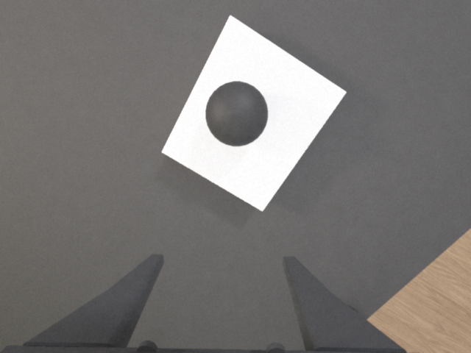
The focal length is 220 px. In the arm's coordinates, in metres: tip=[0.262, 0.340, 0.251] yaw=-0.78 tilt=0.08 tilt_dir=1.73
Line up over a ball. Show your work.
Ball: at (236, 113)
Going straight down, the gripper lands at: (241, 170)
Offset right in the image ≈ -0.003 m
Offset up in the image ≈ 0.070 m
Image right, in the arm's axes = (cos(yaw), sin(yaw)) = (cos(-0.78), sin(-0.78)) = (0.711, -0.703)
Image up, in the arm's axes = (-sin(yaw), cos(yaw)) = (0.703, 0.711)
Move = offset right × image right + offset up × image up = -0.003 × (0.711, -0.703) + 0.070 × (0.703, 0.711) = (0.047, 0.052) m
Target = tip + move = (0.262, 0.340) + (0.047, 0.052) = (0.309, 0.392) m
Length of the move = √(0.047² + 0.052²) = 0.070 m
Lined up before moving (within 0.02 m)? 0.070 ≥ 0.02, so no
